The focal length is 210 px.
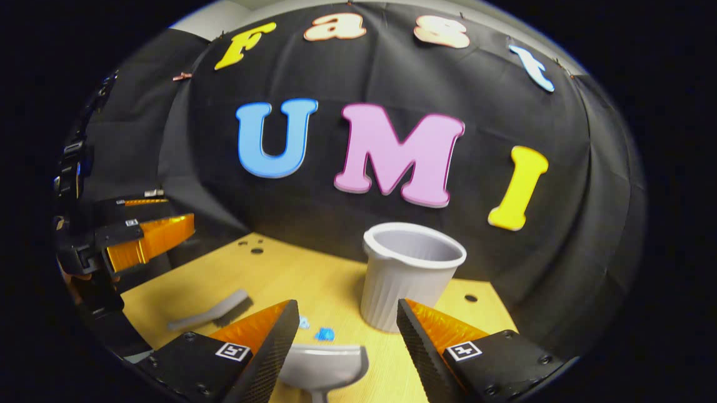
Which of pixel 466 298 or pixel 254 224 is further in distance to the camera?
pixel 254 224

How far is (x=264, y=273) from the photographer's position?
0.576 meters

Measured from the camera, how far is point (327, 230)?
0.698 m

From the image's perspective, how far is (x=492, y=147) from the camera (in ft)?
1.509

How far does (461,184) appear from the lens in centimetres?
52.0

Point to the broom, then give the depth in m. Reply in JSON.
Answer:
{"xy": [226, 305], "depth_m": 0.321}

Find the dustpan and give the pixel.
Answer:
(324,372)

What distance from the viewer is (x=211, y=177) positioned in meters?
0.709

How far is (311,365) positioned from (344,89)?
80.4cm

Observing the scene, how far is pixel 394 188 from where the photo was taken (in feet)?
1.889

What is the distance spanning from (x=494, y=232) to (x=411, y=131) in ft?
1.443

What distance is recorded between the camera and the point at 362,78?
1.590ft

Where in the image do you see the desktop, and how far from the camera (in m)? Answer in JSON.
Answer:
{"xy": [295, 279], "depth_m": 0.581}

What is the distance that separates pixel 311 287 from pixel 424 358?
56.1 cm

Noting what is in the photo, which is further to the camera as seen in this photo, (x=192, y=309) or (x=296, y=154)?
(x=296, y=154)

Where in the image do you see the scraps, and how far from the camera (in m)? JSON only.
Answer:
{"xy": [322, 333], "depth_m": 0.357}

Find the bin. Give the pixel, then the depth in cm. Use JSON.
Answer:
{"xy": [411, 275], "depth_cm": 32.8}

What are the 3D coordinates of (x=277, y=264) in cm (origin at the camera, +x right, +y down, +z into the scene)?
(-29.1, 25.7, 64.9)

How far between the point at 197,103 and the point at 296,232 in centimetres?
80.6

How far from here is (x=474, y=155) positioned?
0.483 meters

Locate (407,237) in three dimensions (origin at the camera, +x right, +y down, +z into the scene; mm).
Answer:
(126, 102, 495)

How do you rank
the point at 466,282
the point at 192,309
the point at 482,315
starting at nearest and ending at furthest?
the point at 192,309 → the point at 482,315 → the point at 466,282
